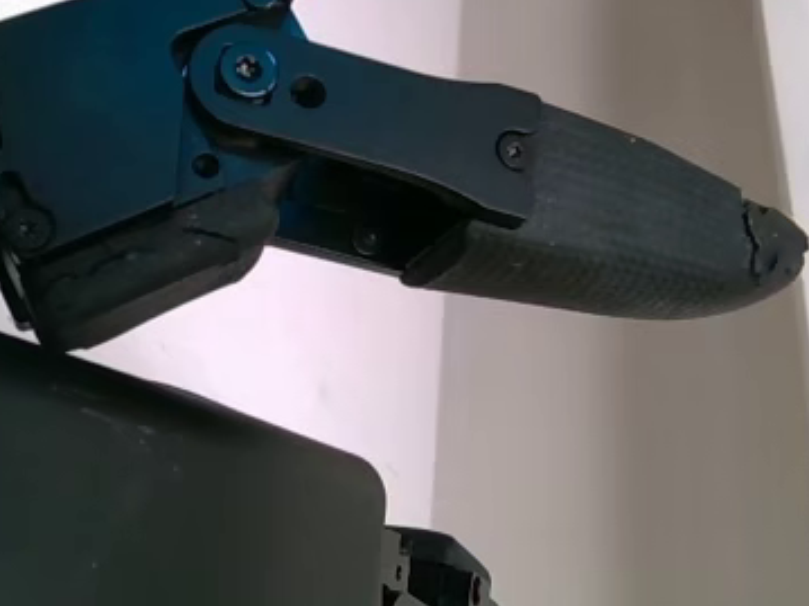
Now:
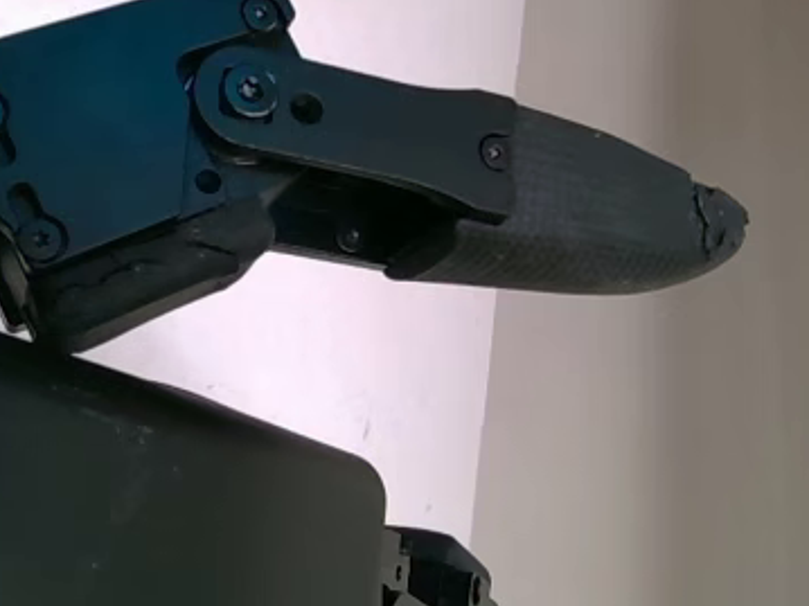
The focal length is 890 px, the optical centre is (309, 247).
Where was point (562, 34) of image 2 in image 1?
[502, 5]
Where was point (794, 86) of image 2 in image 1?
[726, 47]
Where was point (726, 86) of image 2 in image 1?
[662, 49]
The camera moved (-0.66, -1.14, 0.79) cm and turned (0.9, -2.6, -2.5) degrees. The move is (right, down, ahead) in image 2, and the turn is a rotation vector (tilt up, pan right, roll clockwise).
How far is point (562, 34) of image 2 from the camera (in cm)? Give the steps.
In image 1: (502, 5)
Lens distortion: small
With the camera's turn undone = (502, 5) rotated by (-0.9, 2.6, 2.5) degrees = (554, 27)
Shift in x = 554 − 562 = -8 px, too small to triangulate
Depth by eye ≈ 100.2 cm
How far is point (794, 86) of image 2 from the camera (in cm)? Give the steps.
In image 1: (726, 47)
Lens distortion: small
With the camera's turn undone = (726, 47) rotated by (-0.9, 2.6, 2.5) degrees = (783, 77)
Shift in x = 783 − 794 = -11 px
Pixels from centre = 783 − 309 = 474 px
Depth = (focal length × move right − pixels from centre × move ahead) / shift = (890 × (-0.66) − 474 × 0.79) / (-11) = (-587.4 − 374.46) / (-11) = -961.86 / (-11) = 87.4 cm
